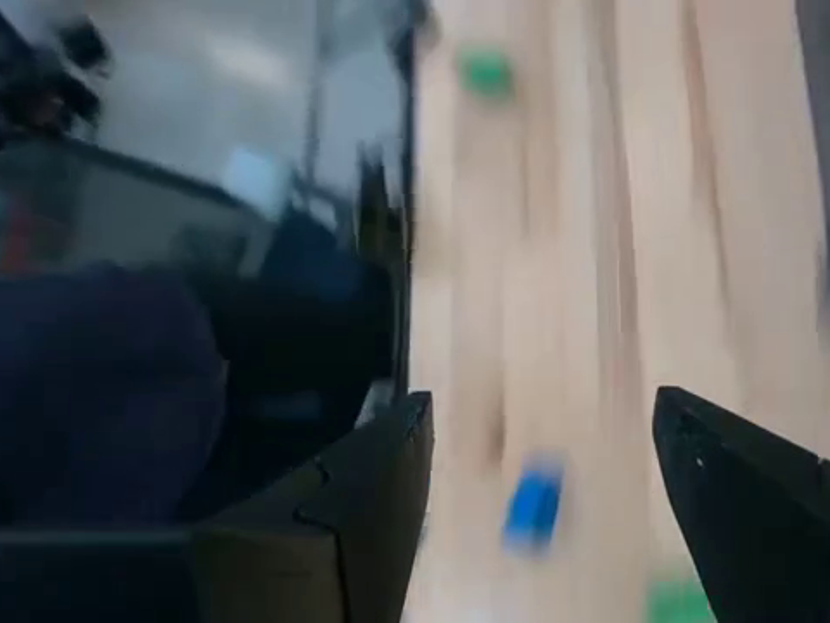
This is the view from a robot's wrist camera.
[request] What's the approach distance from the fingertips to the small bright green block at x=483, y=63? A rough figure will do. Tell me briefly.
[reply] Around 33 cm forward.
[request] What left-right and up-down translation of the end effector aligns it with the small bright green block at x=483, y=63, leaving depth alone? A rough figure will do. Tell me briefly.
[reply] Move the gripper 1 cm left and 8 cm up.
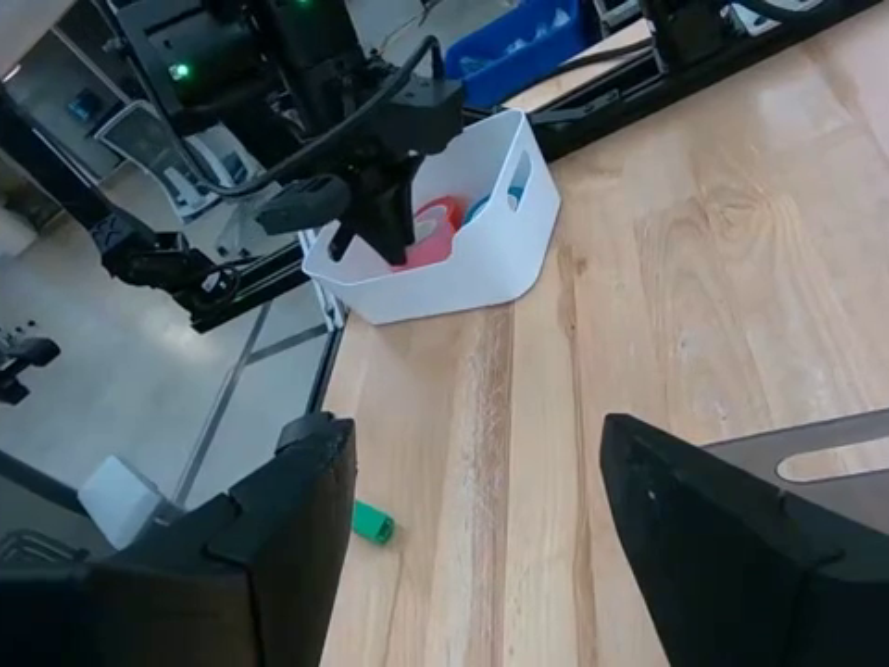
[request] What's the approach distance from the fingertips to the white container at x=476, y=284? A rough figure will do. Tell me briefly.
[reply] Around 34 cm forward.
